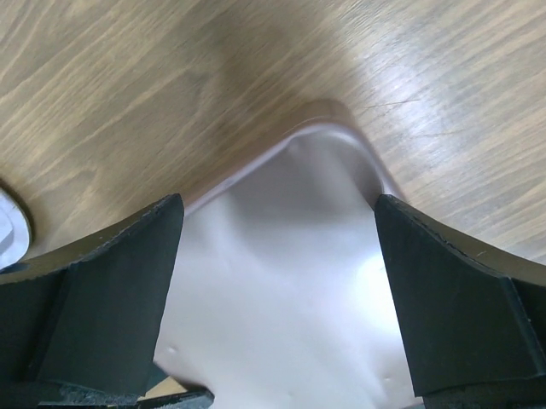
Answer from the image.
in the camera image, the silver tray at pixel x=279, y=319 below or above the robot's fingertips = Below.
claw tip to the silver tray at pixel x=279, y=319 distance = 2.4 inches.
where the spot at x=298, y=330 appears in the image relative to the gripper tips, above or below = Below.
